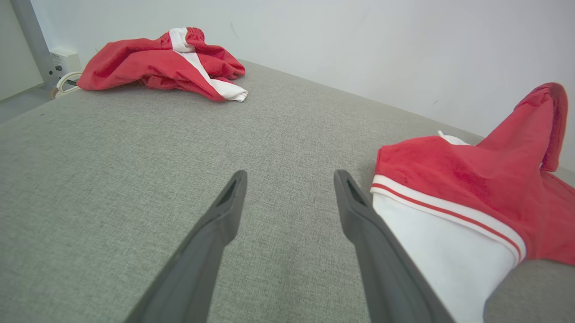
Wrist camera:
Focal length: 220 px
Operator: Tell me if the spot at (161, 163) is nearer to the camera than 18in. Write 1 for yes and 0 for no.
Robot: 1
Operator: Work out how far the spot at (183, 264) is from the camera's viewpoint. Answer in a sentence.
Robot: Relative to the camera, the spot at (183, 264) sits at a depth of 2.4in.
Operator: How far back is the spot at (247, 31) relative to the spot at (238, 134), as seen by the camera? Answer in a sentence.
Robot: The spot at (247, 31) is more remote from the camera than the spot at (238, 134) by 13.1in.
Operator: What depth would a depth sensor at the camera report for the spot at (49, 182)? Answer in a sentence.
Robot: The camera sees the spot at (49, 182) at a depth of 6.3in.
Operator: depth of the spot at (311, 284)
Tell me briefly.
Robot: Measured from the camera, the spot at (311, 284) is 5.6in away.
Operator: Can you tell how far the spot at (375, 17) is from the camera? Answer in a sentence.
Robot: Along the camera's viewing axis, the spot at (375, 17) is 19.3in out.
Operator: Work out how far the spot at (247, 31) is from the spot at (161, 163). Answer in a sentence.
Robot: The distance of the spot at (247, 31) from the spot at (161, 163) is about 19.5in.
